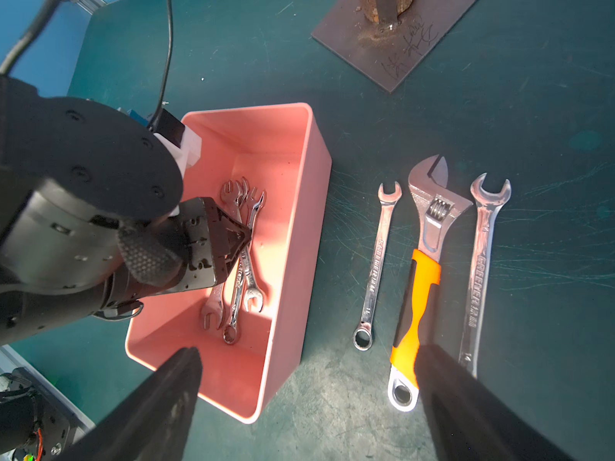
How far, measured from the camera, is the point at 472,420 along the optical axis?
0.07m

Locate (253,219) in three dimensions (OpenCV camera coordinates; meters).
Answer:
(-0.066, -0.014, 0.313)

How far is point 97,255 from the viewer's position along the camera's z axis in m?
0.12

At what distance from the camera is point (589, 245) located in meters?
0.20

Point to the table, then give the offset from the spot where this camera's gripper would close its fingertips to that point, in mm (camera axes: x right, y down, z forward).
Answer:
(572, 119), offset (220, -133, 119)

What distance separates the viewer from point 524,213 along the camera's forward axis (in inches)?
8.56

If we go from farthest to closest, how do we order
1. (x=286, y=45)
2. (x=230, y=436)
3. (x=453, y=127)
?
(x=286, y=45) > (x=230, y=436) > (x=453, y=127)

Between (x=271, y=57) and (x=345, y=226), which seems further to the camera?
(x=271, y=57)

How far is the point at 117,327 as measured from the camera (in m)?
0.38

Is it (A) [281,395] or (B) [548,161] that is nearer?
(B) [548,161]

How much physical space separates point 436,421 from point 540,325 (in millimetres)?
176

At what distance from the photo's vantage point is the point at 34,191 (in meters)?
0.10

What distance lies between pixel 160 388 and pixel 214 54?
1.510 ft

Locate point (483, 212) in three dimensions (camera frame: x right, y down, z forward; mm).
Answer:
(151, -15, 227)

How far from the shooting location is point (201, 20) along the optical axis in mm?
430

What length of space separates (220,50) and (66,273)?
39.9 centimetres

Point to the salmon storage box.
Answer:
[319,187]

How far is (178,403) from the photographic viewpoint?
0.08 meters

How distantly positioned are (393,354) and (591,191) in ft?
0.64
